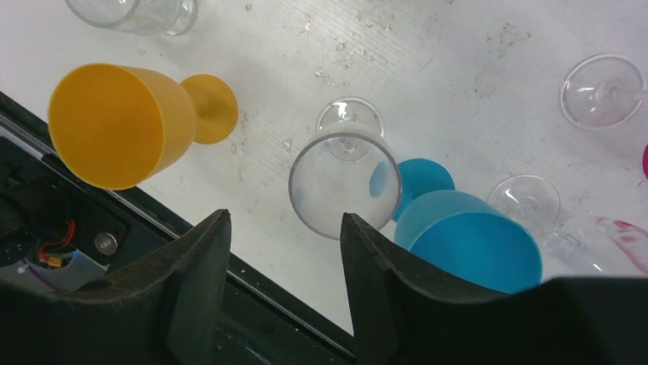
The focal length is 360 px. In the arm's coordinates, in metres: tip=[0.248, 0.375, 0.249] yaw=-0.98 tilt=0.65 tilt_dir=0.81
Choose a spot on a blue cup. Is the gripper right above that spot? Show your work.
Blue cup: pixel (454, 232)
Where the gripper would land: (294, 194)
Offset right in the picture ~ 0.090 m
Offset up in the picture ~ -0.035 m
Picture right, in the arm's axes = (cos(yaw), sin(yaw)) = (cos(-0.98), sin(-0.98)) = (0.557, -0.830)
Picture up, in the arm's axes = (-sin(yaw), cos(yaw)) = (0.830, 0.557)
Move = offset right * picture right + offset up * picture up = 0.090 * (0.557, -0.830) + (-0.035) * (0.830, 0.557) = (0.021, -0.094) m
Target = tip + move = (0.248, 0.375) + (0.021, -0.094) = (0.269, 0.281) m
Distance to move = sqrt(0.021**2 + (-0.094)**2) = 0.096 m
Lined up (within 0.02 m)? 0.096 >= 0.02, so no
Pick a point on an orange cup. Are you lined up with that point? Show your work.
Orange cup: pixel (128, 116)
Where the gripper would land: (294, 194)
Offset right in the picture ~ -0.132 m
Offset up in the picture ~ 0.029 m
Picture right, in the arm's axes = (cos(yaw), sin(yaw)) = (cos(-0.98), sin(-0.98)) = (0.557, -0.830)
Picture up, in the arm's axes = (-sin(yaw), cos(yaw)) = (0.830, 0.557)
Move = offset right * picture right + offset up * picture up = -0.132 * (0.557, -0.830) + 0.029 * (0.830, 0.557) = (-0.049, 0.126) m
Target = tip + move = (0.248, 0.375) + (-0.049, 0.126) = (0.199, 0.501) m
Distance to move = sqrt((-0.049)**2 + 0.126**2) = 0.135 m
Lined up (within 0.02 m)? 0.135 >= 0.02, so no
